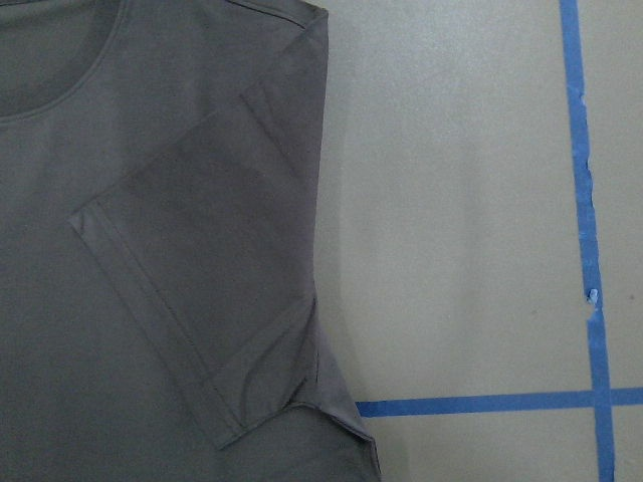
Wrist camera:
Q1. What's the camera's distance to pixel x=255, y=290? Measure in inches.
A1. 11.3 in

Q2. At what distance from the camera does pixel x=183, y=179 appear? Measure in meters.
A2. 0.296 m

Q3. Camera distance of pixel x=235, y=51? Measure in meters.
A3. 0.294 m

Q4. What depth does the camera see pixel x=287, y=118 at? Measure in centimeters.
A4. 29.0 cm

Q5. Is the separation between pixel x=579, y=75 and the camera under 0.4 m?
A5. Yes

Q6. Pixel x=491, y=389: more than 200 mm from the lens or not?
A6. Yes

